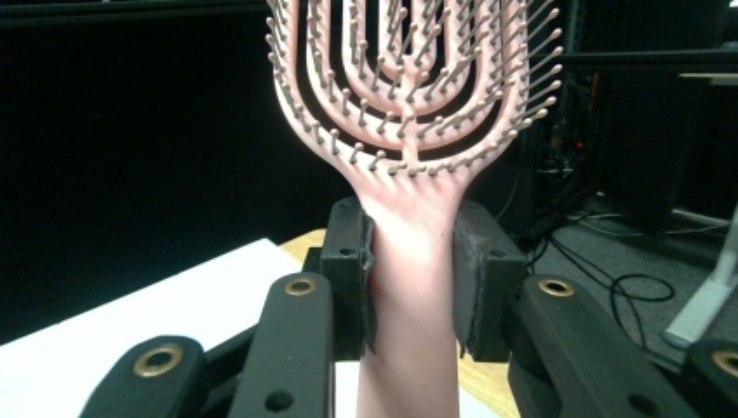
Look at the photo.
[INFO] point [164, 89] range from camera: 0.603 m
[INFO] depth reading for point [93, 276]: 0.594 m
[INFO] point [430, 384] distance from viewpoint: 0.088 m
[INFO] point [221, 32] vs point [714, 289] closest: point [221, 32]
